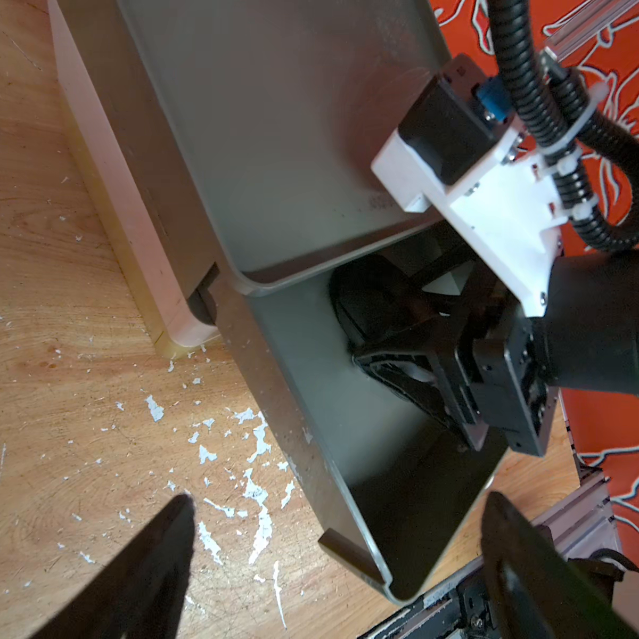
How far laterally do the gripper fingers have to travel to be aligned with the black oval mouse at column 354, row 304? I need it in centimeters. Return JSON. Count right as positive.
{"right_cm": 1.1}

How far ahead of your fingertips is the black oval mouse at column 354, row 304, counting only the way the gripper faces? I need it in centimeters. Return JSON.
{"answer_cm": 13.8}

